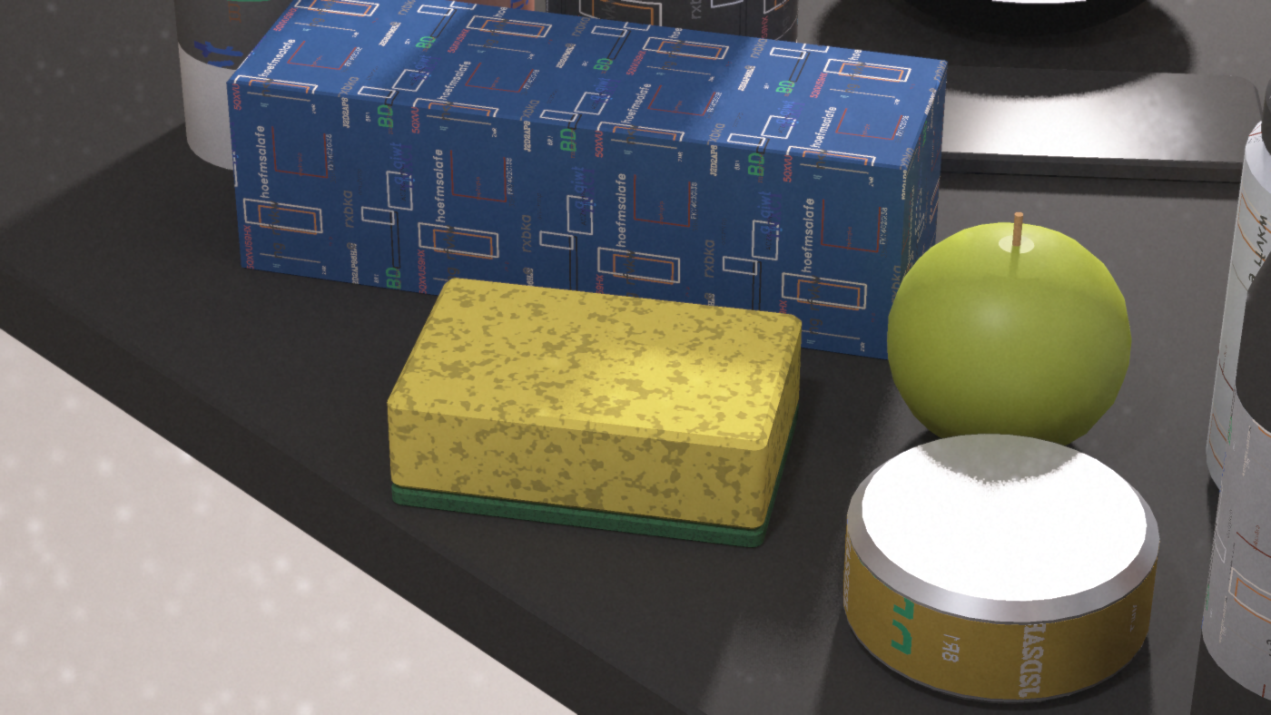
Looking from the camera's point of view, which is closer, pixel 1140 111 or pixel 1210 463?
pixel 1210 463

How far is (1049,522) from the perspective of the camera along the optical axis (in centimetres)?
80.4

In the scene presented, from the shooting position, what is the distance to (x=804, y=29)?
1129 millimetres

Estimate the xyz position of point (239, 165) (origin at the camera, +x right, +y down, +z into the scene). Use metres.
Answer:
(-0.128, -0.062, 0.959)

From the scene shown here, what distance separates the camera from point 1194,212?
3.324 ft

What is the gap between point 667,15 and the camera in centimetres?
98.4

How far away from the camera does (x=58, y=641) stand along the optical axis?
206.9 centimetres

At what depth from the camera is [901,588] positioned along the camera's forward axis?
784 millimetres

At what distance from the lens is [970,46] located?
1117 mm

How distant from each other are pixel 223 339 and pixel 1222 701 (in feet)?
1.16

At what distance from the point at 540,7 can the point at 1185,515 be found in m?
0.39

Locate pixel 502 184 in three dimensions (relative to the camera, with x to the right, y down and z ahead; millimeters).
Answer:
(-42, -55, 936)

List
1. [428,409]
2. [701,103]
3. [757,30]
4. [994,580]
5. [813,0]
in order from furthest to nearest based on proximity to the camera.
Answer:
[813,0], [757,30], [701,103], [428,409], [994,580]

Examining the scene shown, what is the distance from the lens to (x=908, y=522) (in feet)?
2.64

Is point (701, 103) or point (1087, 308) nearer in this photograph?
point (1087, 308)

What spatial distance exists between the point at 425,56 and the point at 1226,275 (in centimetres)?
27.3

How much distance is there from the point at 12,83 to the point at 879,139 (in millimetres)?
355
